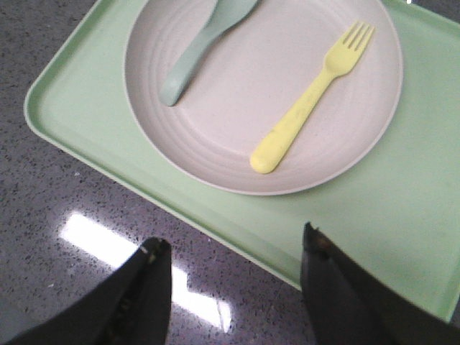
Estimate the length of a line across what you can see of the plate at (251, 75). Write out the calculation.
Real size: about 21.0 cm
Edge pixels: (128, 97), (398, 97)
Size in pixels = 398 - 128 = 270 px
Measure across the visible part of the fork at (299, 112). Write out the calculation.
Real size: about 16.4 cm
Edge pixels: (256, 171), (367, 23)
Size in pixels = sqrt((367 - 256)^2 + (171 - 23)^2) = 185 px
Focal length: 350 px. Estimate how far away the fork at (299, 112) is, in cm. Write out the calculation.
Distance from the camera = focal length * real size / size in pixels = 350 * 16.4 / 185 = 31.0 cm
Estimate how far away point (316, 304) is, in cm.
10.0
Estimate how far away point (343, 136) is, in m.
0.29
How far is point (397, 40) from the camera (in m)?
0.28
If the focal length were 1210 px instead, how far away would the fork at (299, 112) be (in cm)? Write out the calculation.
Distance from the camera = focal length * real size / size in pixels = 1210 * 16.4 / 185 = 107.3 cm
